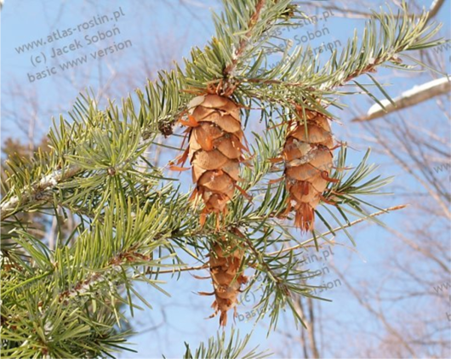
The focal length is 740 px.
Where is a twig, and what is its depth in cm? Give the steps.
Pixel: (339, 228)
Edges: (268, 255), (404, 204)
Apparent size = sqrt((404 - 268)^2 + (255 - 204)^2) = 145 px
Real size: about 7.2 cm
Distance = focal length * real size / apparent size = 740 * 7.2 / 145 = 36.7 cm
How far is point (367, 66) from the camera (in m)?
0.32
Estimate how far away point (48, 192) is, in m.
0.36
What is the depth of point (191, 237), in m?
0.37
